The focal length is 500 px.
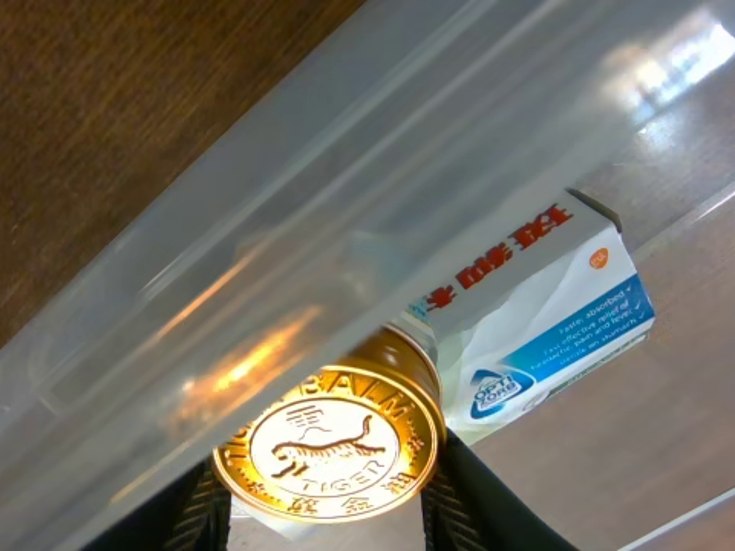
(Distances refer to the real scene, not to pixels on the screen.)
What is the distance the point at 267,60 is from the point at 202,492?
0.091m

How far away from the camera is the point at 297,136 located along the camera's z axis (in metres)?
0.122

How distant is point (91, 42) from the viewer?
4.03 inches

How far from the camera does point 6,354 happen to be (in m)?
0.136

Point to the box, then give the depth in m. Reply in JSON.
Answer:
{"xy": [544, 312], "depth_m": 0.120}

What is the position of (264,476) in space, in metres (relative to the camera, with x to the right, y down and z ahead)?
(-0.018, 0.035, 0.084)

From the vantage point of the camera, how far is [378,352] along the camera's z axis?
83 millimetres

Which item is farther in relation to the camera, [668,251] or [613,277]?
[668,251]

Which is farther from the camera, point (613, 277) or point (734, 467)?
point (734, 467)

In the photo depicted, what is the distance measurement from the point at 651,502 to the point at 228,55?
0.272m

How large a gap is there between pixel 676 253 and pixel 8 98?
19.3 centimetres

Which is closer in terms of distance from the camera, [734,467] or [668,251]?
[668,251]

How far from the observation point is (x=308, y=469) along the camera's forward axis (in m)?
0.084

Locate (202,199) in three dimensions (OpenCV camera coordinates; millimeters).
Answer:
(-43, -20, 125)

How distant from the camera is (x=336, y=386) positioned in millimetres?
78

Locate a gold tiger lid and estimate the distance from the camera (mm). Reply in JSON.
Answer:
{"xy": [329, 444], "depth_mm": 82}

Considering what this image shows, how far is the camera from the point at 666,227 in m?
0.161

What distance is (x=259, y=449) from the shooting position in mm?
82

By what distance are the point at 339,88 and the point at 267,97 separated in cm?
1.7

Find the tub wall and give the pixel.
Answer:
[192, 291]
